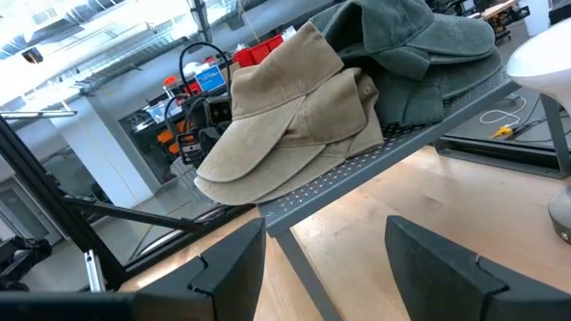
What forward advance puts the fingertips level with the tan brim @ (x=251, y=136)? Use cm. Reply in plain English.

The tan brim @ (x=251, y=136) lies ahead of the gripper tips, along the gripper axis, by 23.1 cm.

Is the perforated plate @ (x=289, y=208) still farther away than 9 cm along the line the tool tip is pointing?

Yep.

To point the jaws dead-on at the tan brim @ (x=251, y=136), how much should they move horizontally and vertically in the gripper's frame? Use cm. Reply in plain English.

The in-plane displacement from the gripper axis to the tan brim @ (x=251, y=136) amounts to 5.7 cm to the left and 2.2 cm down.

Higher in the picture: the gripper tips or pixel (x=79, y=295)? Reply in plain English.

In the picture, the gripper tips appear higher than pixel (x=79, y=295).

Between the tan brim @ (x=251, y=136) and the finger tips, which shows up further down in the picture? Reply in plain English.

In the picture, the finger tips appear further down.

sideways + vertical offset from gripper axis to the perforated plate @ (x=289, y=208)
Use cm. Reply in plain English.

To line the gripper up with the perforated plate @ (x=289, y=208) in its own frame, it should move 1.5 cm to the left and 7.6 cm down.

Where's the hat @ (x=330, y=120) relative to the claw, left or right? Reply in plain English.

The hat @ (x=330, y=120) is positioned to the gripper's right.

